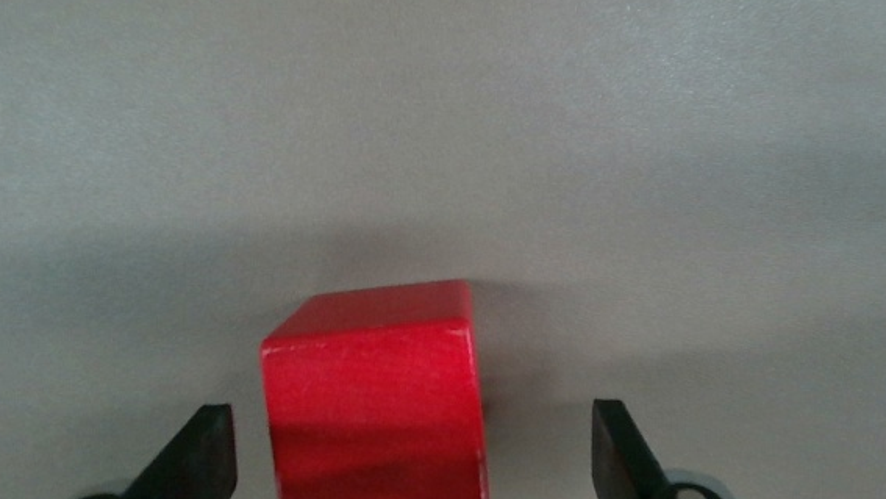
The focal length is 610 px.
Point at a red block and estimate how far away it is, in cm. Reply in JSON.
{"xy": [367, 369], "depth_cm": 14.0}
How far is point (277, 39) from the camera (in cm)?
17.8
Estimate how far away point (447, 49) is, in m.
0.179
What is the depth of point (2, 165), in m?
0.180
